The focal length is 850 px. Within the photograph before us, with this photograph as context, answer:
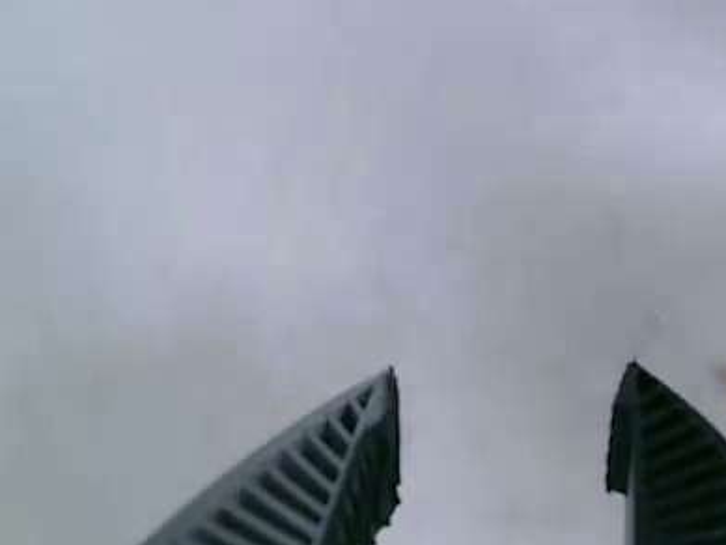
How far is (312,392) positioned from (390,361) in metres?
0.019

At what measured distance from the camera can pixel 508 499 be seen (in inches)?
7.20

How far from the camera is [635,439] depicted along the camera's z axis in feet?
0.366

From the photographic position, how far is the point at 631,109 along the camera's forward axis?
0.206 meters

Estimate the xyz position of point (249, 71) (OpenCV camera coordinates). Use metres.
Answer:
(-0.029, -0.051, 0.216)

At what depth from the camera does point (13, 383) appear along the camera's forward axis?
0.198 m

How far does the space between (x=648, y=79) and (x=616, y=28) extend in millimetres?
16

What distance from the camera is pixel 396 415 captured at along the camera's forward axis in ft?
0.435

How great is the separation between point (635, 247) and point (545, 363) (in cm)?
3.5

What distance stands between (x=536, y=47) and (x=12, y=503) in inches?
6.34

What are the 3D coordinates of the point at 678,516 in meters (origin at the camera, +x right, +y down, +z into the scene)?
(0.036, 0.028, 0.098)

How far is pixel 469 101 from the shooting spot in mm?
210

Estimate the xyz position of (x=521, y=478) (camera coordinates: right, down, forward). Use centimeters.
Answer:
(3.4, 4.4, 18.4)

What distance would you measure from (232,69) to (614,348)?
0.383ft

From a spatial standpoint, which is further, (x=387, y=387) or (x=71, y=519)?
(x=71, y=519)

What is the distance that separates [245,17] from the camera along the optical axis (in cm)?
22.1

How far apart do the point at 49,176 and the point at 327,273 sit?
73mm

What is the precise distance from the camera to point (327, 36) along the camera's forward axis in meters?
0.218

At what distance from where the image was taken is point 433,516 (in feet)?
0.600
